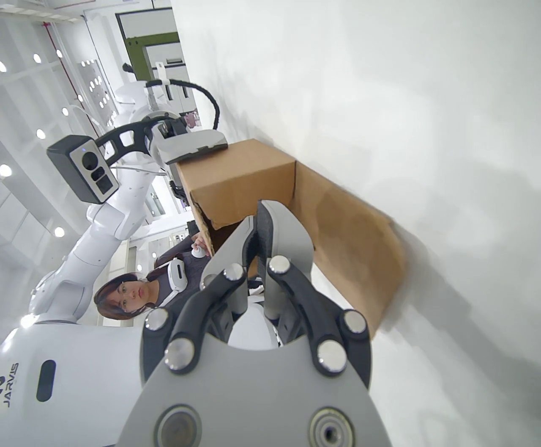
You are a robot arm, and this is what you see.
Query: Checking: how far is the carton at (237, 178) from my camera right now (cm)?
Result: Approx. 13.8 centimetres
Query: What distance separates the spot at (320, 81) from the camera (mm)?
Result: Approx. 95 millimetres
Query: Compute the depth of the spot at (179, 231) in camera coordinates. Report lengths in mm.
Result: Approx. 6365 millimetres
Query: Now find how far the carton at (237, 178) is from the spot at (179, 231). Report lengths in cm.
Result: Approx. 679.4 centimetres
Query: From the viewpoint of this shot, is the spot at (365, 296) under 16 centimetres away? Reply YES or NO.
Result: YES
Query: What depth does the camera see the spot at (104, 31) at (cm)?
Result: Approx. 492.2 centimetres
